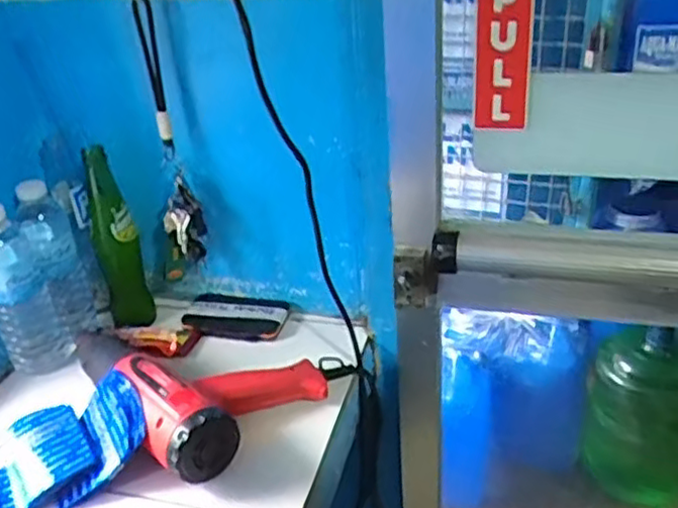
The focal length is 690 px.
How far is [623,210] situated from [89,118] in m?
1.208

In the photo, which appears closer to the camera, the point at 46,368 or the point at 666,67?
the point at 46,368

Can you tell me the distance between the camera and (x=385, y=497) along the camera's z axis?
0.984 m

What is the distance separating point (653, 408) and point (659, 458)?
13.2cm

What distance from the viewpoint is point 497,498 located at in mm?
1585

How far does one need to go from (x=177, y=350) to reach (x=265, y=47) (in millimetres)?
364

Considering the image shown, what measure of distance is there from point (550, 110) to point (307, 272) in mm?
359

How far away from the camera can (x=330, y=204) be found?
794 millimetres

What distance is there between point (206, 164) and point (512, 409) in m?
1.109

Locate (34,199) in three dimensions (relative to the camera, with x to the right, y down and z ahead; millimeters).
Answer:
(-342, -61, 781)

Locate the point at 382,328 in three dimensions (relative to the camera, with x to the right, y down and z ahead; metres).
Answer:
(0.052, 0.089, 0.829)

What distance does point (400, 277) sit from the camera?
728 millimetres

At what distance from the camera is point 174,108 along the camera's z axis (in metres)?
0.789

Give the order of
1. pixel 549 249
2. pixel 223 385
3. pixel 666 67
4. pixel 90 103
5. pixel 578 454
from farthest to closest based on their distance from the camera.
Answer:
pixel 578 454 → pixel 666 67 → pixel 90 103 → pixel 223 385 → pixel 549 249

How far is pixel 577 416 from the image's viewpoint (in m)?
1.610

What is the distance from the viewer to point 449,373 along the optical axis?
58.95 inches

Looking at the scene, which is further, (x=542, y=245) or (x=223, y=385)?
(x=223, y=385)

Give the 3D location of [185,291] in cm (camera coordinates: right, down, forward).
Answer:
(-20.5, 5.0, 92.4)

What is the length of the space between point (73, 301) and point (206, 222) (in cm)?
19.1

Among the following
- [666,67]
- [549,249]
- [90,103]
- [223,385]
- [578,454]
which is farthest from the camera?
[578,454]

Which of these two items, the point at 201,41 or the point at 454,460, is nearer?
the point at 201,41

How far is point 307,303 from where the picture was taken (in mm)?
875

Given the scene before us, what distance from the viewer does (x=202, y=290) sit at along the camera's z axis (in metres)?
0.918
